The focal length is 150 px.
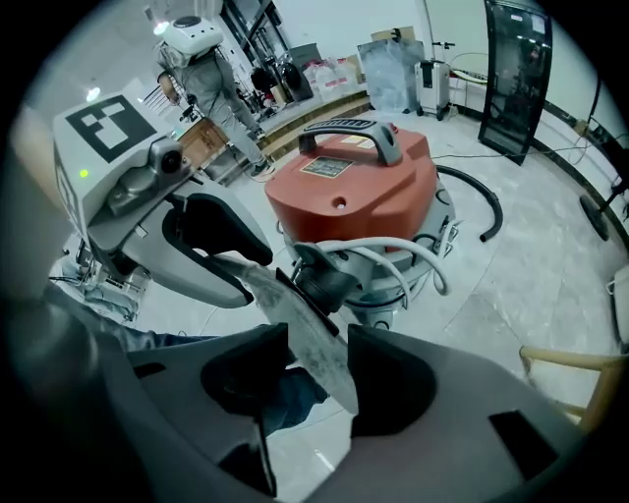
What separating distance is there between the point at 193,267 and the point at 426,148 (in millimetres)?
315

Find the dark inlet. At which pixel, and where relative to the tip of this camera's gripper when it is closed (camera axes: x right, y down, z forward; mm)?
(319, 280), offset (9, -24, 39)

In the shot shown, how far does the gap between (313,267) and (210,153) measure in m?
1.739

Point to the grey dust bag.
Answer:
[284,310]

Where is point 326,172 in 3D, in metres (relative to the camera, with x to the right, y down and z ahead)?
(0.010, -0.091, 0.157)

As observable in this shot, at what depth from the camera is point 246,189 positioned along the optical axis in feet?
4.068

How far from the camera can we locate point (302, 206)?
0.136 metres

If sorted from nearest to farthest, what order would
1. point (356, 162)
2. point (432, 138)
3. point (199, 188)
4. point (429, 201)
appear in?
1. point (199, 188)
2. point (356, 162)
3. point (429, 201)
4. point (432, 138)

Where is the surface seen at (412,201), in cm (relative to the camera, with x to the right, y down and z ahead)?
(9.5, -5.0, 13.0)

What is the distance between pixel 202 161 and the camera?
43.70 inches

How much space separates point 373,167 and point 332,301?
0.146 metres

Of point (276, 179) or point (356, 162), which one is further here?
point (276, 179)

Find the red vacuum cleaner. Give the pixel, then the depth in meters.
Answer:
[355,188], 0.131 meters

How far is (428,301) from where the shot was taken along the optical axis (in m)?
0.425

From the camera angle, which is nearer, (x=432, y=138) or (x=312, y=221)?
(x=312, y=221)

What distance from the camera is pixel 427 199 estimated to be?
160mm

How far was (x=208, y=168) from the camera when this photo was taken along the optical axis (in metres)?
1.423

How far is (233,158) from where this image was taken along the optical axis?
1.502 meters

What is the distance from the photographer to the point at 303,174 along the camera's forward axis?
169mm

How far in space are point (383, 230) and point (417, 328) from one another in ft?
1.522
